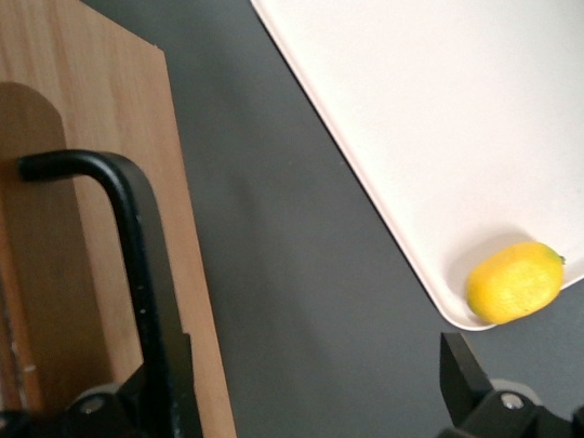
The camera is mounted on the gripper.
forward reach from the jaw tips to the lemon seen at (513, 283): 16.7 cm
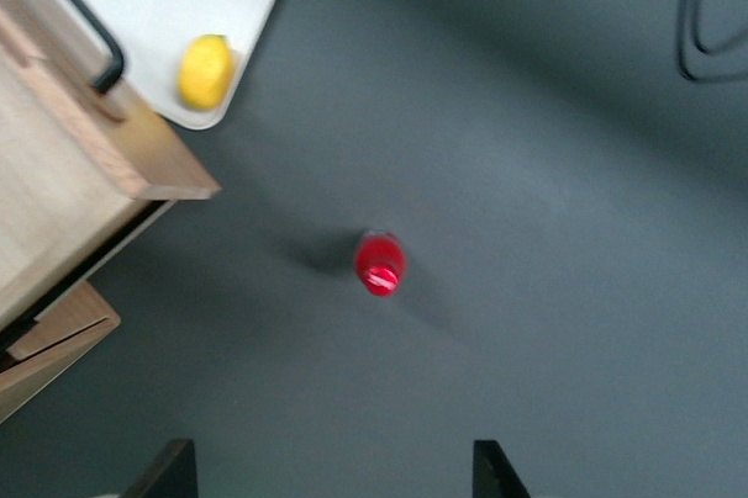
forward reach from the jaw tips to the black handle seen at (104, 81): 15.8 cm
